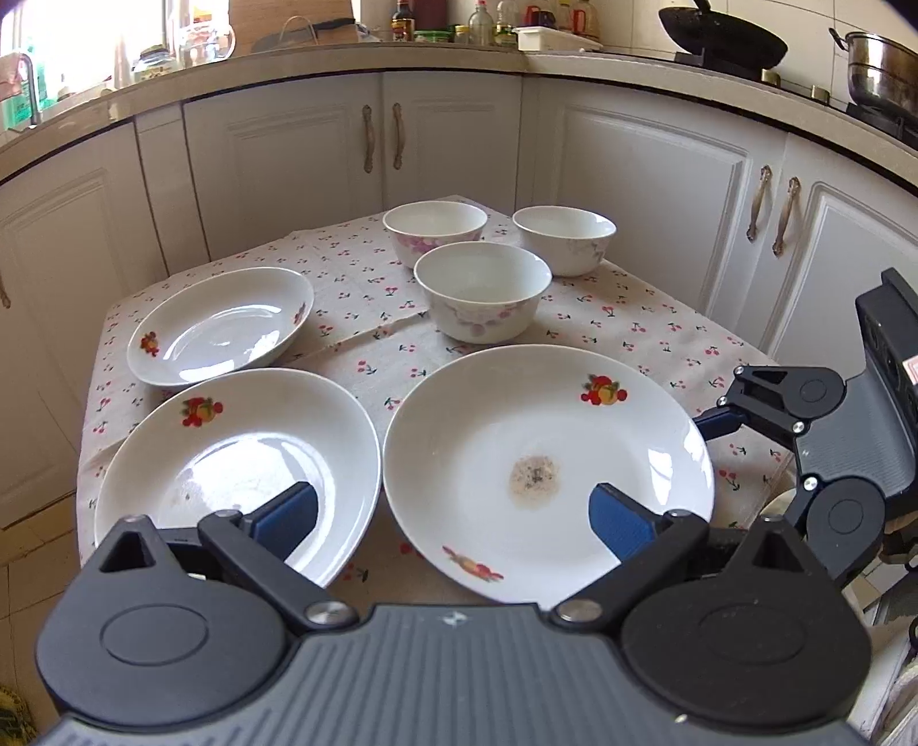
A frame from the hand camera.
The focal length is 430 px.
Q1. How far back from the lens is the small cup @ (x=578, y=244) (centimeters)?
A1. 38.3 centimeters or so.

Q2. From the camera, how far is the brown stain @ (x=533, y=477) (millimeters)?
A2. Its depth is about 237 millimeters.

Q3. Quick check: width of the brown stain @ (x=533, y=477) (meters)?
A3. 0.028 meters, roughly.

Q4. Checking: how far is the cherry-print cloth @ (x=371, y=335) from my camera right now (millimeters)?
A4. The depth is 343 millimeters.

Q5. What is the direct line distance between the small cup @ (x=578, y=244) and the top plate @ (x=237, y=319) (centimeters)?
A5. Looks like 33.9 centimeters.

